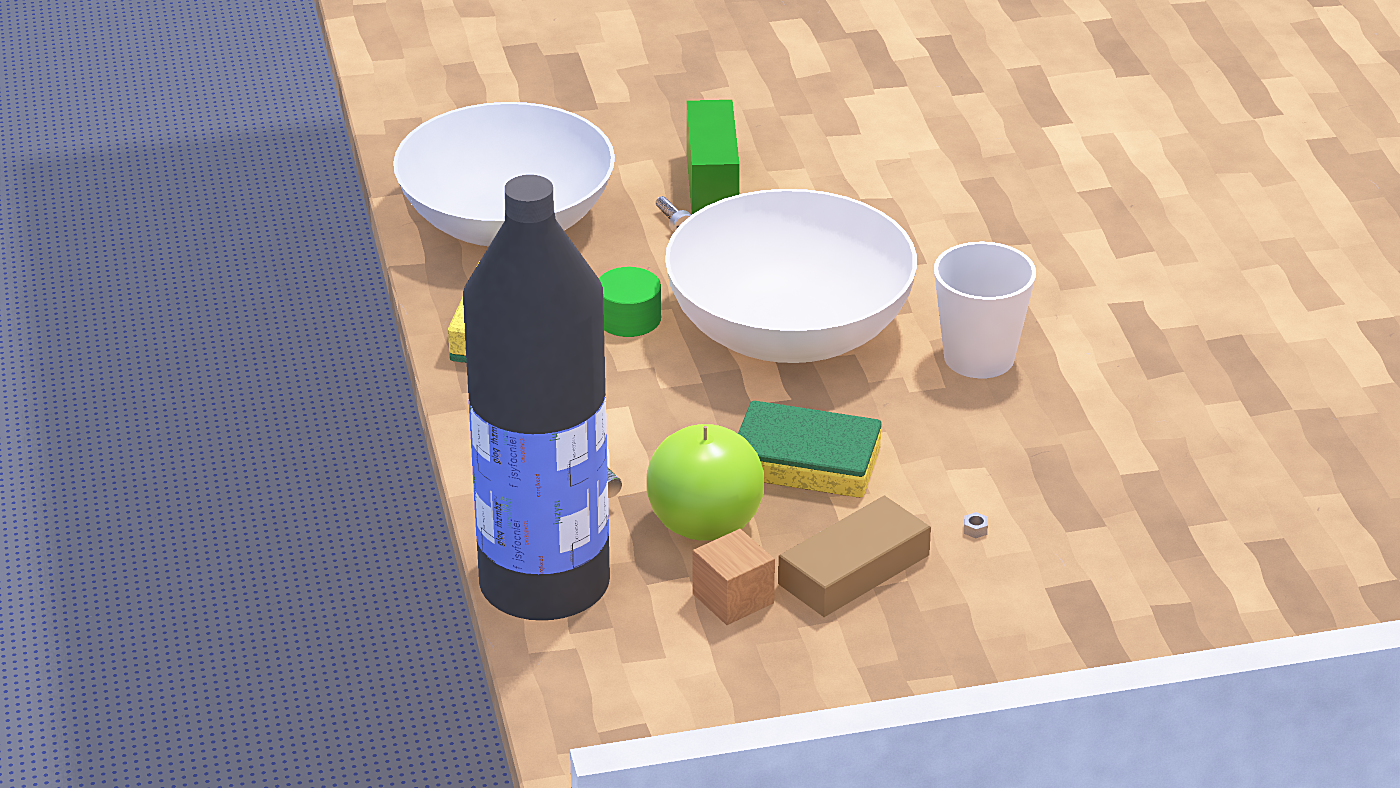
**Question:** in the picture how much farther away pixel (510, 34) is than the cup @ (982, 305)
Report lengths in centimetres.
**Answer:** 45

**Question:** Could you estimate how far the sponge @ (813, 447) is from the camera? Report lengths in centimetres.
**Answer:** 214

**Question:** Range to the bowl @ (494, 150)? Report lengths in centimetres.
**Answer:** 245

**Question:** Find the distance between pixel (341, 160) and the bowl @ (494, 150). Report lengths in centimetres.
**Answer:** 136

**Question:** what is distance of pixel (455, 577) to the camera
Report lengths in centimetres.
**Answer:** 314

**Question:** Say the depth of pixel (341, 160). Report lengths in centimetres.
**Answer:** 378

